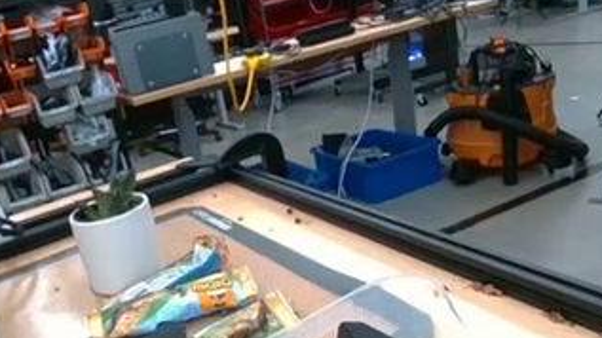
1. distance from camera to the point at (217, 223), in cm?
approx. 66.4 cm
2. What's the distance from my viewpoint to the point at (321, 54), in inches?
approx. 106.1 in
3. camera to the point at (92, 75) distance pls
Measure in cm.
approx. 222.0 cm
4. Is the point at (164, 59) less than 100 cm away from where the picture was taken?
no
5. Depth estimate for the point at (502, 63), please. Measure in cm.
approx. 276.4 cm
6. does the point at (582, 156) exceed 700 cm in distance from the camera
no
